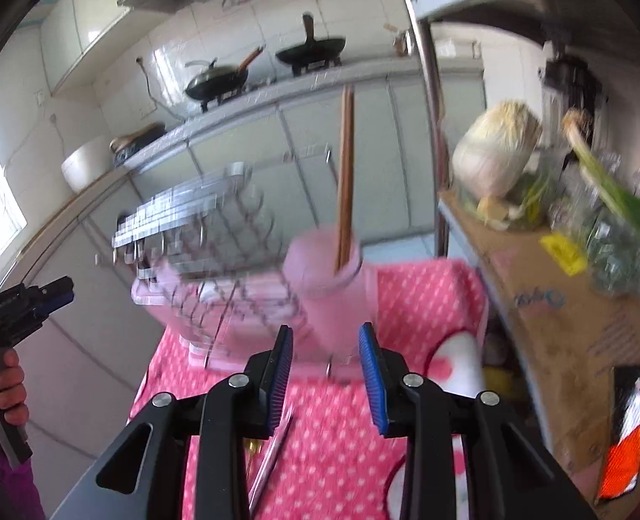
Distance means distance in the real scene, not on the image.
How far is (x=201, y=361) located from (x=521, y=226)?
20.76 inches

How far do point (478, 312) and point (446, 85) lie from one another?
2.741 ft

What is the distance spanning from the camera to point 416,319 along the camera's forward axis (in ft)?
1.02

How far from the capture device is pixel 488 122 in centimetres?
31.1

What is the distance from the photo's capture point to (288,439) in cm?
24.3

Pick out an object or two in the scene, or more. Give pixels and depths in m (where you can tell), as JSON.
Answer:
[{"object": "cabbage", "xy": [498, 154], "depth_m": 0.290}, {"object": "cardboard box", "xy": [557, 324]}]

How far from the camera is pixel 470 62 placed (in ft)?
2.04

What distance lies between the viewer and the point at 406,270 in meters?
0.37

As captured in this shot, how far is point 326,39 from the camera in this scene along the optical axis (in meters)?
0.76

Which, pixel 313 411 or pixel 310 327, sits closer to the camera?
pixel 310 327

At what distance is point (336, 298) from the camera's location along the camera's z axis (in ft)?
0.62

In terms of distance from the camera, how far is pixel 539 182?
0.949ft

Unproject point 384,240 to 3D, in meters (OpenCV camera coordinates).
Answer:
(0.300, -0.089, 1.188)

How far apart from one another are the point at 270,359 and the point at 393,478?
0.22 metres

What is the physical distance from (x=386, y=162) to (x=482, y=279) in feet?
2.36

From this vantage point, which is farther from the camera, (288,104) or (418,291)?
(288,104)

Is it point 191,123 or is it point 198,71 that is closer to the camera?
point 191,123

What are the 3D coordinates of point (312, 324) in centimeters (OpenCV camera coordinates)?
(-0.7, 5.8, 23.0)
